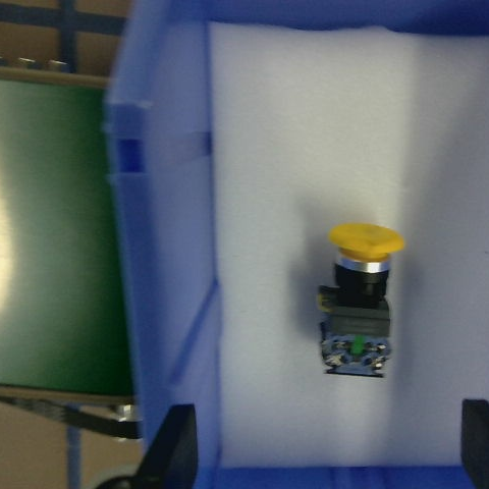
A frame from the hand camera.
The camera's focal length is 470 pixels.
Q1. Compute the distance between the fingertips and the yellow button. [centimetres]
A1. Close to 12.3 centimeters.

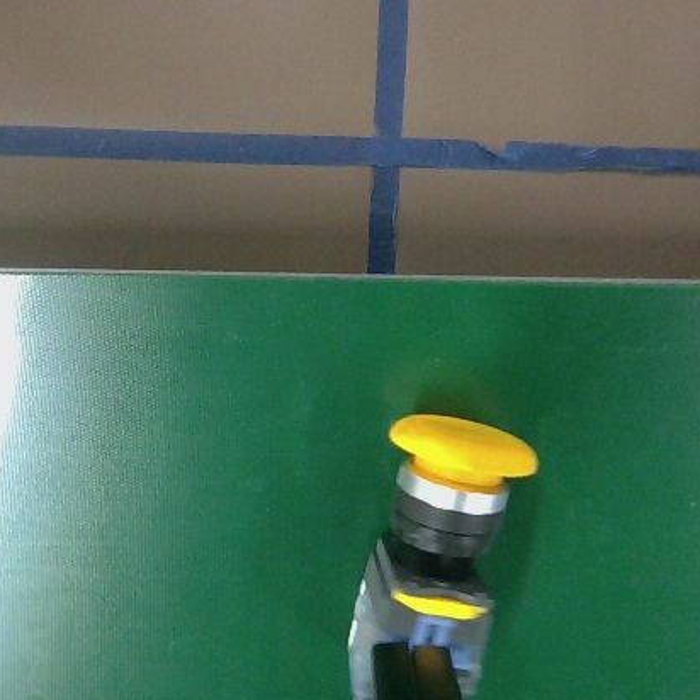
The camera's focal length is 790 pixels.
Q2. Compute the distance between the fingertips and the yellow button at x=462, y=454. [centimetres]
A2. Close to 7.1 centimeters.

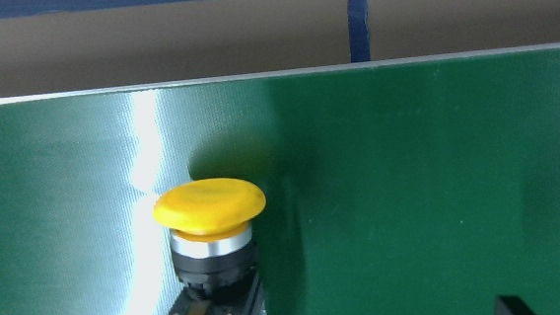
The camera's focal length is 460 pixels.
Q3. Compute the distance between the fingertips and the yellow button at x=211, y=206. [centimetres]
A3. Close to 6.1 centimeters.

